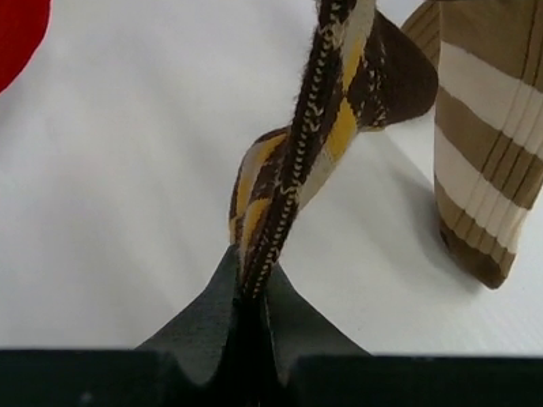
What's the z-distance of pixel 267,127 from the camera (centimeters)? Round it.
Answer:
30
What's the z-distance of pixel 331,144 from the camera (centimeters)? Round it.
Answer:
10
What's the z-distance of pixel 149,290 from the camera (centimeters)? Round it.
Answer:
24
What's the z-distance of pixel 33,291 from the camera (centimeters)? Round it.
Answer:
24
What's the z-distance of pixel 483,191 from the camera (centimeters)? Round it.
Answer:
23
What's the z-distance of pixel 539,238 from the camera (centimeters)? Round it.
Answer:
29
